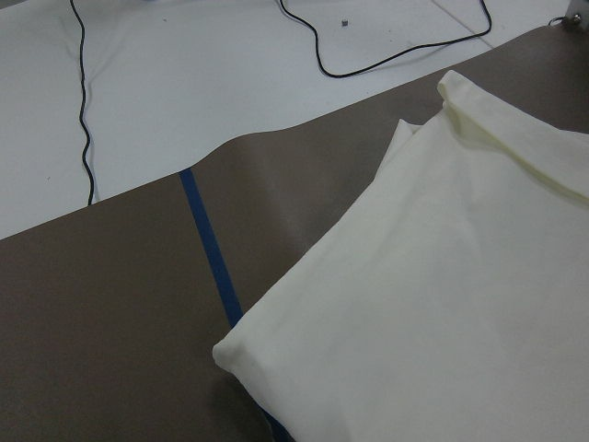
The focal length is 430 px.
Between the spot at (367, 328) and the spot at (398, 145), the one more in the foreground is the spot at (367, 328).
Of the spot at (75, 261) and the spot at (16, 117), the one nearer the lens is the spot at (75, 261).
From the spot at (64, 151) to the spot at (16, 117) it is 4.9 in.
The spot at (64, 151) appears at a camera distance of 21.3 in.
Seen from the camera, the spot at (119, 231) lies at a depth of 12.7 in.
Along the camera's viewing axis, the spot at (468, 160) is 11.6 in out.
